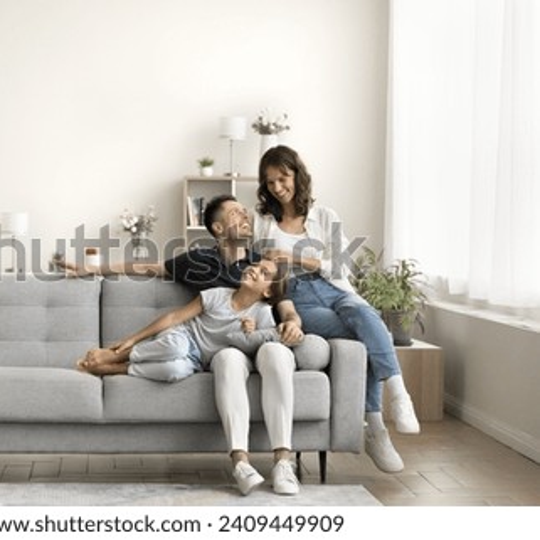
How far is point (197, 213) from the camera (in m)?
8.445
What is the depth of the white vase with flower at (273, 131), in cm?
848.4
